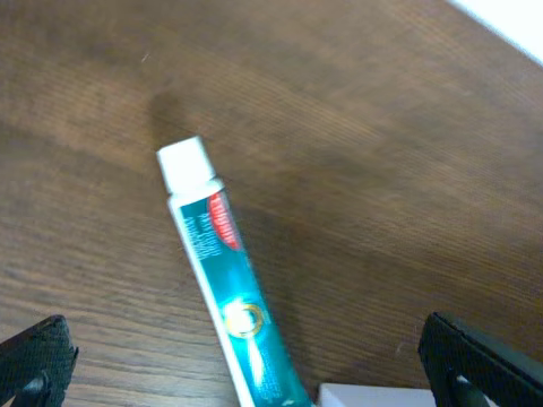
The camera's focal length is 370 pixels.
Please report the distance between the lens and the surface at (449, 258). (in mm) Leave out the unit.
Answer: 219
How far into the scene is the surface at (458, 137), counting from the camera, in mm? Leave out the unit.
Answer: 217
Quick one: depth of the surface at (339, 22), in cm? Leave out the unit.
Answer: 18.5
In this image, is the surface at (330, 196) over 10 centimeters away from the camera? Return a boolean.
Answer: true
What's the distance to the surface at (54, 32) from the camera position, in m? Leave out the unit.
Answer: 0.138
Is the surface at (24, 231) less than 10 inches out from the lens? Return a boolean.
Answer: true
